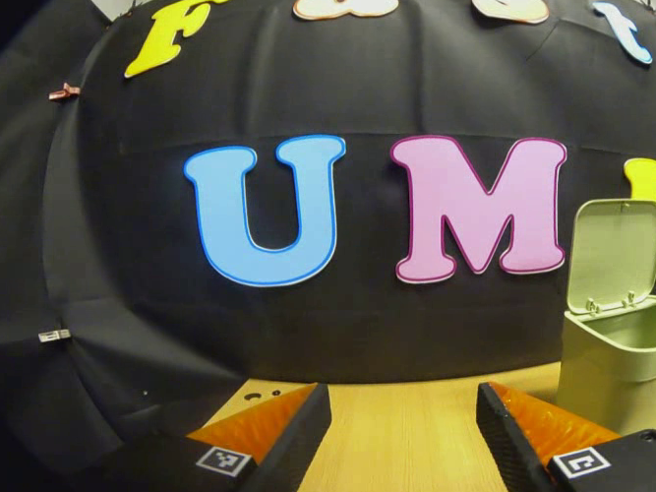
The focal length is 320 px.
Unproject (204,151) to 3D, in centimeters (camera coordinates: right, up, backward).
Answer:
(-26.3, 21.4, -58.8)

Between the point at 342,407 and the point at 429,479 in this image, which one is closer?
the point at 429,479

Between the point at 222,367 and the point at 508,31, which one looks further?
the point at 222,367

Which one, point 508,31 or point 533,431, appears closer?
point 533,431

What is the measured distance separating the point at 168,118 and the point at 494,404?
774 millimetres

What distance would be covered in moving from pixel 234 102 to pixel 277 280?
1.369 ft

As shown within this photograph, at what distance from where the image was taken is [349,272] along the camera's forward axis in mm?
586

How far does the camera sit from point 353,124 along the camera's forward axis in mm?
544

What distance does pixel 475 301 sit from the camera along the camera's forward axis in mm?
563

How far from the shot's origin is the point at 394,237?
0.560m

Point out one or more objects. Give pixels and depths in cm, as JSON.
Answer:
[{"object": "bench", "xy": [410, 446], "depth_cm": 44.6}, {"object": "bin", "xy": [636, 367], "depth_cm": 18.3}]

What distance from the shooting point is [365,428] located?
1.726 feet

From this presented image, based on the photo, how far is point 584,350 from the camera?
28.4 centimetres

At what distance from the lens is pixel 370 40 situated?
0.525 meters

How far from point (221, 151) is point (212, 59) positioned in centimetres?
27.6

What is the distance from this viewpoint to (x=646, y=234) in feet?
0.984

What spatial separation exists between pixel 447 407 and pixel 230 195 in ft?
2.141

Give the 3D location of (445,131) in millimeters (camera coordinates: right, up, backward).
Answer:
(207, 244, -519)
